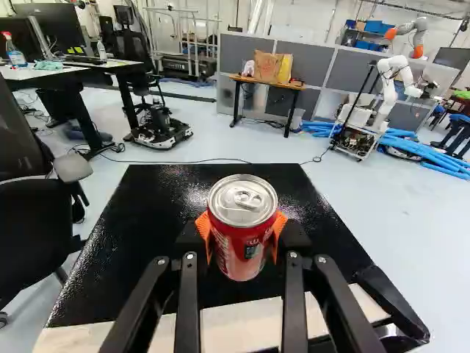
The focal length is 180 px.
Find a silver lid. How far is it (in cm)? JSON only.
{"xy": [242, 201], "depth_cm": 13.9}
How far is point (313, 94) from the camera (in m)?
2.85
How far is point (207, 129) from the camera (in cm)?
273.8
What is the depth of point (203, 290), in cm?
24.1
